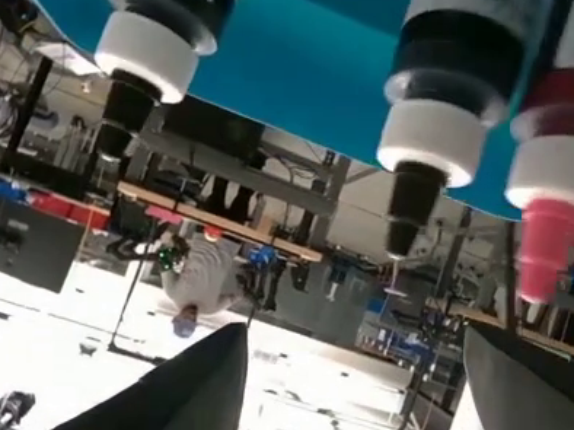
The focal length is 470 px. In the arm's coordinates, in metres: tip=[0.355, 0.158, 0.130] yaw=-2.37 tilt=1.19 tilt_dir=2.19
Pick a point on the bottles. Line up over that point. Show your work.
Bottles: at (443, 91)
Going straight down, the gripper lands at: (453, 82)
Gap right in the picture ~ -0.001 m
Gap up in the picture ~ -0.004 m
Picture right, in the arm's axes = (cos(yaw), sin(yaw)) = (cos(-2.37), sin(-2.37)) = (-0.717, -0.697)
Picture up, in the arm's axes = (-sin(yaw), cos(yaw)) = (0.697, -0.717)
Move = gap right * picture right + gap up * picture up = -0.001 * (-0.717, -0.697) + (-0.004) * (0.697, -0.717) = (-0.002, 0.004) m
New position = tip + move = (0.355, 0.158) + (-0.002, 0.004) = (0.353, 0.162) m
Length of the move = sqrt((-0.002)**2 + 0.004**2) = 0.004 m
Lined up before the move (within 0.02 m)? 0.004 < 0.02, so yes
